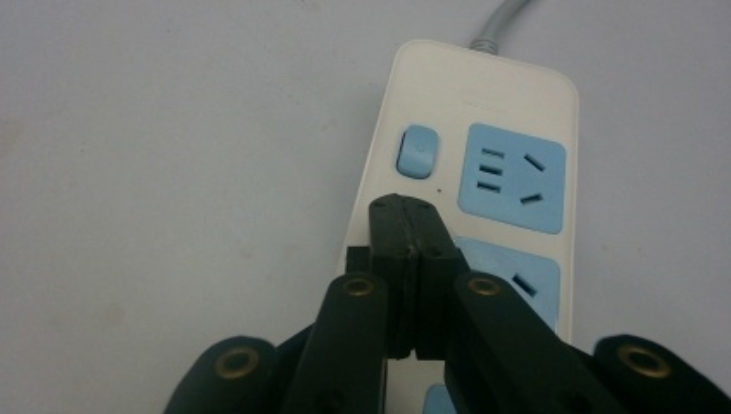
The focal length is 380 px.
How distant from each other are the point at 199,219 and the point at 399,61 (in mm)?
95

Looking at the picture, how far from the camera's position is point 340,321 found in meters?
0.06

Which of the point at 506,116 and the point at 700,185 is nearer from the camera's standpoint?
the point at 506,116

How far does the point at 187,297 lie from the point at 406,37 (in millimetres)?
148

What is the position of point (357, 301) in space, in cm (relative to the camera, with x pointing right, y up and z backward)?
(-0.1, -1.7, -6.6)

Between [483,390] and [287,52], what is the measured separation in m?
0.16

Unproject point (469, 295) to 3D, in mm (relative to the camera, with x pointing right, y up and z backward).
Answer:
(19, -16, -67)

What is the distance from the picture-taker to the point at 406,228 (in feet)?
0.28

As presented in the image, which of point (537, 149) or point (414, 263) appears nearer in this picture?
point (414, 263)

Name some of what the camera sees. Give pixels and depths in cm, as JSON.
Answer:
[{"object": "blue switch button", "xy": [418, 150], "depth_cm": 12.2}, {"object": "white power strip", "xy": [518, 85], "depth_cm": 13.7}]

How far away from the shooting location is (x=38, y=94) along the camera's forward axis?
15.6 cm

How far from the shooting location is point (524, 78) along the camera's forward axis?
0.455 feet

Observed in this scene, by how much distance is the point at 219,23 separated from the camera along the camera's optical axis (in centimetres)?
17.5

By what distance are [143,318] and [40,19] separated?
148 mm

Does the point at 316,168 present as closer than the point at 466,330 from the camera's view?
No

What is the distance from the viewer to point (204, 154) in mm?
151

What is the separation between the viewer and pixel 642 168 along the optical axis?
16.3cm

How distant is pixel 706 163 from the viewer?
0.17 meters
